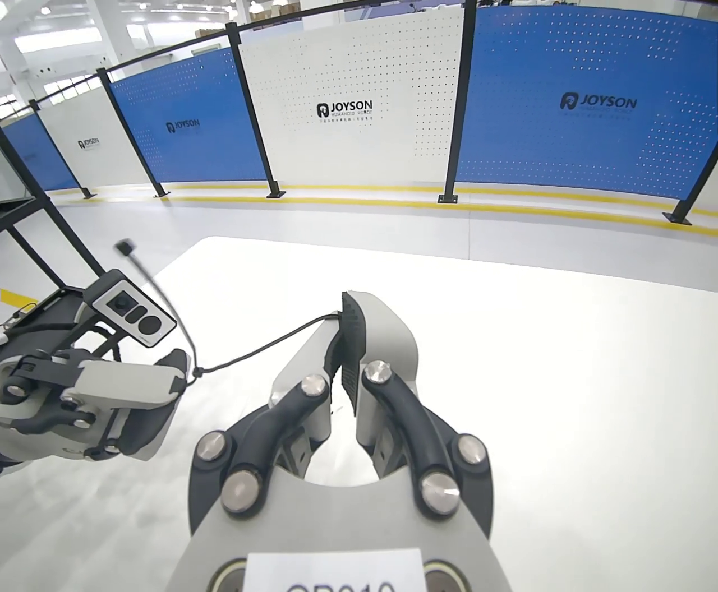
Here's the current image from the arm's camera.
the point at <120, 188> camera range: 2.84 metres.
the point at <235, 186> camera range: 2.33 metres.
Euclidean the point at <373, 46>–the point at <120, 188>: 3.03 metres.
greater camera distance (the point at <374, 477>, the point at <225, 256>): The point at <225, 256>.
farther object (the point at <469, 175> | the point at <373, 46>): The point at <469, 175>.
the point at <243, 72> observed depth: 1.66 metres.
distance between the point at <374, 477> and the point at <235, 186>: 2.57 metres.
